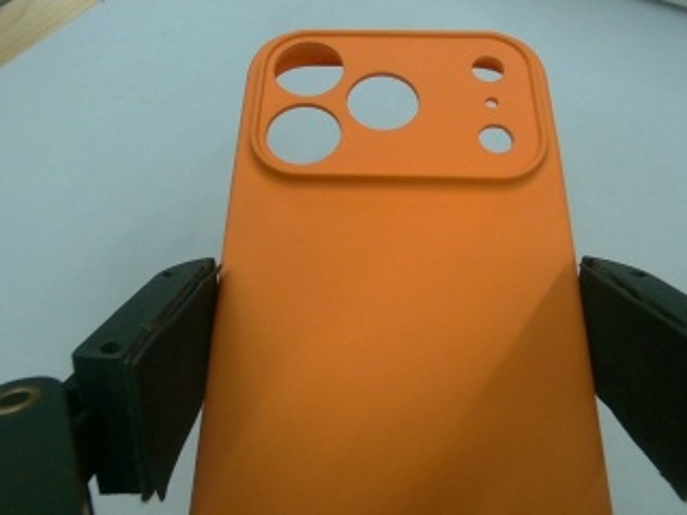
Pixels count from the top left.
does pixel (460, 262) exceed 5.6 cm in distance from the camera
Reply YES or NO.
YES
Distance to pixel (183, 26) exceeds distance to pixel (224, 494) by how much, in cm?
21.9
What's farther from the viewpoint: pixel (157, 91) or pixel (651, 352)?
pixel (157, 91)
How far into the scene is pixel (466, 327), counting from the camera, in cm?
8.2
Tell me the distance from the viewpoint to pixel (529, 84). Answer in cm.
10.1
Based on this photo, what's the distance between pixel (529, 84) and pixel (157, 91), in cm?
22.8
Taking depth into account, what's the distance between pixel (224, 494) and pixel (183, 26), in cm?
29.7
